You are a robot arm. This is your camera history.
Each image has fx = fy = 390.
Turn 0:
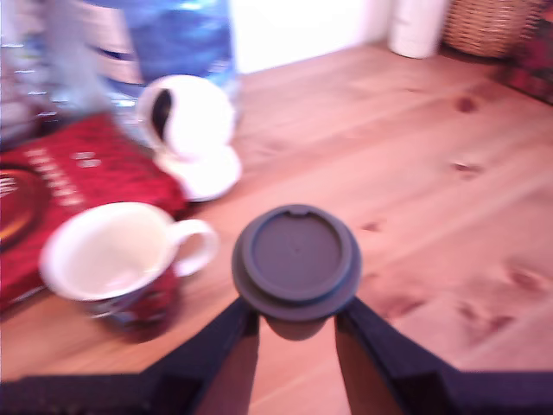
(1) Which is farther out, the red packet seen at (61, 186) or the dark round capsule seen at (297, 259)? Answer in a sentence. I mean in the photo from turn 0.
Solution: I'd go with the red packet.
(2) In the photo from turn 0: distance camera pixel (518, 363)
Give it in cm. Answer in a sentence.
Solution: The camera is 29 centimetres from pixel (518, 363).
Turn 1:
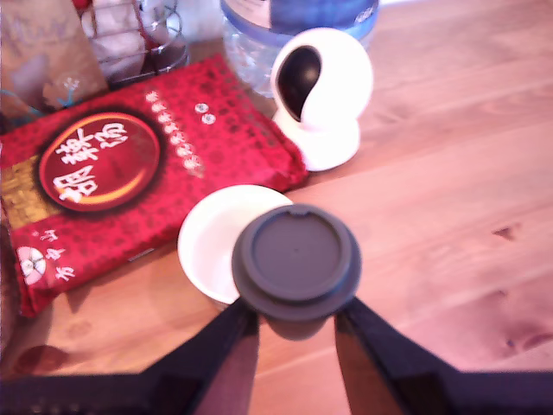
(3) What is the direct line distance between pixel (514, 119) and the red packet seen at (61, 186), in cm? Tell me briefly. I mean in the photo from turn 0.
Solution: Estimated: 54 centimetres.
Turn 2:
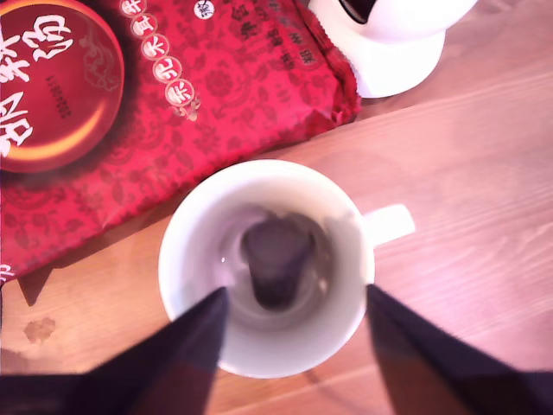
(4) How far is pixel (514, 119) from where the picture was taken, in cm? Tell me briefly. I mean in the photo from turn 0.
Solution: Around 51 centimetres.
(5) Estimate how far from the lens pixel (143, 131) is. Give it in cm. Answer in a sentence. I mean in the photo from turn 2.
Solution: It's about 19 centimetres away.
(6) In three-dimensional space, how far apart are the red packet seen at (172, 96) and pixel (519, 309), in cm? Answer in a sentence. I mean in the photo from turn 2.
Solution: They're about 22 centimetres apart.
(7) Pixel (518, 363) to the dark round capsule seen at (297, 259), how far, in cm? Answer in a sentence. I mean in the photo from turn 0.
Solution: That's roughly 28 centimetres.
